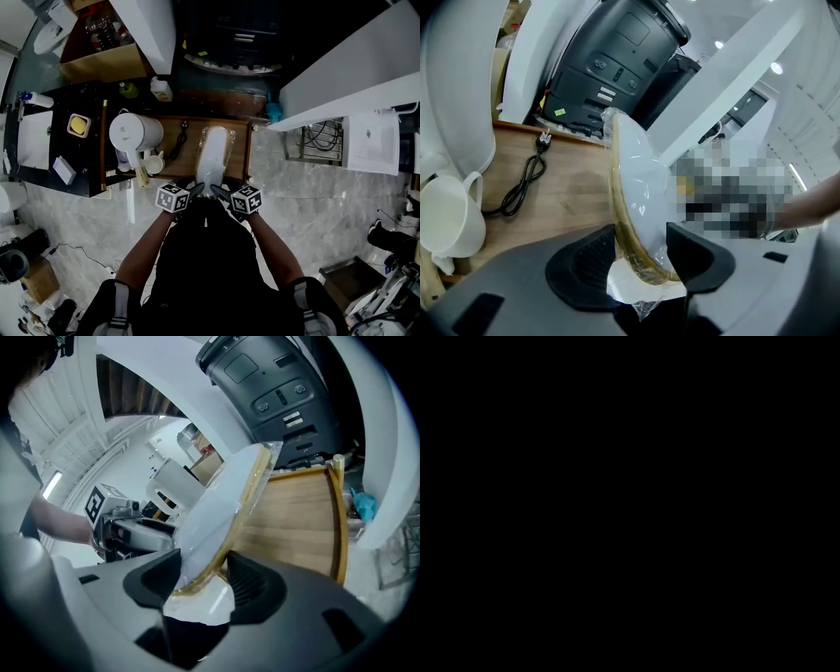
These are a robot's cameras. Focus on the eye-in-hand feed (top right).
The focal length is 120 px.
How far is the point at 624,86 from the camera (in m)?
0.630

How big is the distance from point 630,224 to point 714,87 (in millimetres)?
770

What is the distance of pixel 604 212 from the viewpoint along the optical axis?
23.3 centimetres

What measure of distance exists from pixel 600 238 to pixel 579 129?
31.45 inches

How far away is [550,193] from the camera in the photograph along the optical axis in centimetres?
19.4

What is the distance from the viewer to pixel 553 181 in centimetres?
21.1

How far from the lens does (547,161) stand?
22.5cm

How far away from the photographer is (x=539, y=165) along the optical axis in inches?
8.26

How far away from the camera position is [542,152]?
230 mm

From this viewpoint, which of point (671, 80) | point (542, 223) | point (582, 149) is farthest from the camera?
point (671, 80)

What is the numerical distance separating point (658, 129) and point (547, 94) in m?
0.733

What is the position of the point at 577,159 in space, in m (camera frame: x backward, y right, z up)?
(-0.273, -0.129, 0.021)

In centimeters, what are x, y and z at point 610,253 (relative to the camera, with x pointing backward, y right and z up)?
(-8.1, -1.7, -6.8)

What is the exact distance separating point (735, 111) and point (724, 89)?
6250 mm

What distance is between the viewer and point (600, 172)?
0.961 feet

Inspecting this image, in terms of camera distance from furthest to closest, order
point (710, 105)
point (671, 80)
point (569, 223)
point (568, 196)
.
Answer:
1. point (671, 80)
2. point (710, 105)
3. point (568, 196)
4. point (569, 223)

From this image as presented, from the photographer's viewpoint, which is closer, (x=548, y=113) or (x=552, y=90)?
(x=552, y=90)

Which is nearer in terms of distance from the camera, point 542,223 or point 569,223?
point 542,223

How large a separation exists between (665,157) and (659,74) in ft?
2.688

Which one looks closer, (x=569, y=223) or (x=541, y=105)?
(x=569, y=223)

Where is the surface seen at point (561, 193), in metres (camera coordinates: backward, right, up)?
(-0.207, -0.132, -0.047)

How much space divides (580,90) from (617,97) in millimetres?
234

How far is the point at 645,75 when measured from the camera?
0.619 meters
